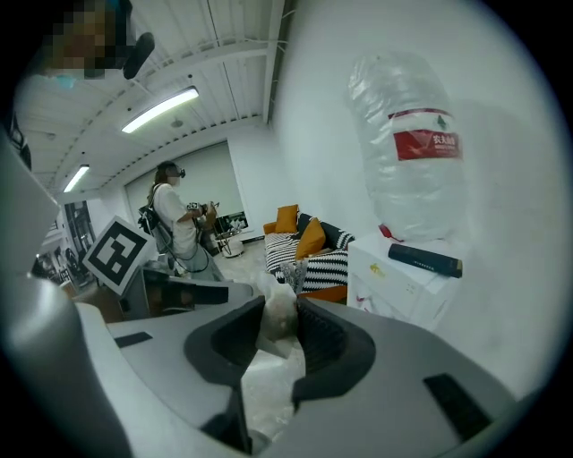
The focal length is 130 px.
Check whether the distance from the camera to point (257, 313) is below 0.048 m.
a) No
b) Yes

a) No

Between point (324, 170) and point (199, 184), which is further from where the shot was taken?
a) point (324, 170)
b) point (199, 184)

b) point (199, 184)

Depth of point (259, 113) from the viewer?
a) 1.16 m
b) 2.40 m
c) 4.95 m

b) 2.40 m

How far from the camera would you say point (207, 184) is?
a) 1.01 m
b) 1.70 m
c) 2.87 m

c) 2.87 m

How far is point (262, 128) from me, looking through this camera?
a) 0.33 m
b) 0.65 m
c) 1.29 m
d) 2.56 m

d) 2.56 m

Please give distance of point (187, 161) from point (257, 313).
a) 2.14 m
b) 3.90 m

b) 3.90 m

How far off is point (187, 161) from whoever took this picture?
a) 5.51 m
b) 2.68 m

b) 2.68 m

